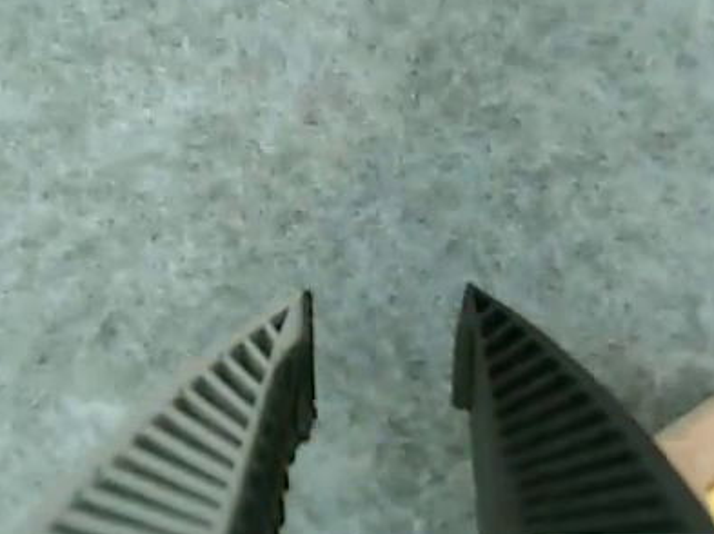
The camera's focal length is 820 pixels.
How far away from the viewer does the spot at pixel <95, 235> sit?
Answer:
14.9 centimeters.
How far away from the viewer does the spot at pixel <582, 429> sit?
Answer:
9.6 centimeters.
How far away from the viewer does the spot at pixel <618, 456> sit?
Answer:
9.1 centimeters.
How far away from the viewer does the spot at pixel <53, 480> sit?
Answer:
14.4 centimeters.
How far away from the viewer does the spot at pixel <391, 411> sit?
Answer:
14.3 centimeters.
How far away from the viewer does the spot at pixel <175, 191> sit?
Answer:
14.9 centimeters.
